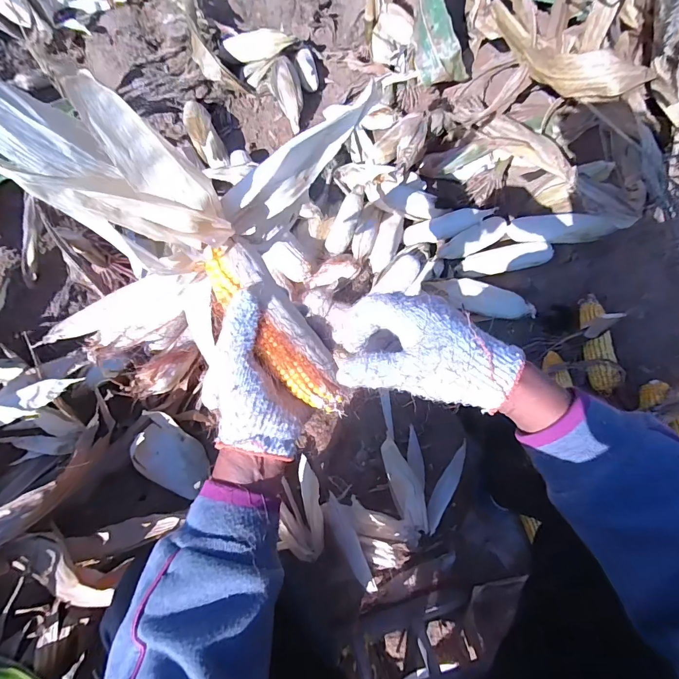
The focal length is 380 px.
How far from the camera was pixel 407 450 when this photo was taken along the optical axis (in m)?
0.734

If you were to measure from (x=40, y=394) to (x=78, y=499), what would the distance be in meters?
0.193

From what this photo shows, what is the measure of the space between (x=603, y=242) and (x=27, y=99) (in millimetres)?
867

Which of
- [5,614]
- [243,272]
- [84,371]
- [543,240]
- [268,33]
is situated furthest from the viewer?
[268,33]

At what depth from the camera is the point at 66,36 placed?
1122 millimetres

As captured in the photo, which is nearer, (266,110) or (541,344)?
(541,344)

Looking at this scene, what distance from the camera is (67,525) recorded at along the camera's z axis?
640 mm

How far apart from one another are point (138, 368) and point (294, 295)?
0.332 m

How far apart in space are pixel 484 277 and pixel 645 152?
1.102ft

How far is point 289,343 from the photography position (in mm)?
305

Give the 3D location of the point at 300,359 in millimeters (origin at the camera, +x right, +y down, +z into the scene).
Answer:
(-32, 16, 305)

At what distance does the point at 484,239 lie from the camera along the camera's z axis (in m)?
0.837

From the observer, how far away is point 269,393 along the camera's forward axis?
0.302 meters

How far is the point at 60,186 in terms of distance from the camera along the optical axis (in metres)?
0.227

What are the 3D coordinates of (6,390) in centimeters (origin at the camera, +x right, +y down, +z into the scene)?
(-59.3, 9.0, 67.7)

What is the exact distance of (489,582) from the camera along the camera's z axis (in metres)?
0.673

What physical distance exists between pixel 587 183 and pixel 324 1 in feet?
3.596

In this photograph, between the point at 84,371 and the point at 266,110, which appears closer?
the point at 84,371

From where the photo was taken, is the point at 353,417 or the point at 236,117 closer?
the point at 353,417

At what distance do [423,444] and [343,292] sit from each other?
0.356 m

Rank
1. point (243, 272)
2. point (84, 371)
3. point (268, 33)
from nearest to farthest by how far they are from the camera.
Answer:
1. point (243, 272)
2. point (84, 371)
3. point (268, 33)

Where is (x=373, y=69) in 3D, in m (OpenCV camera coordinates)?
(0.092, -0.734, 1.033)

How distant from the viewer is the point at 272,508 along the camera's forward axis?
300 millimetres
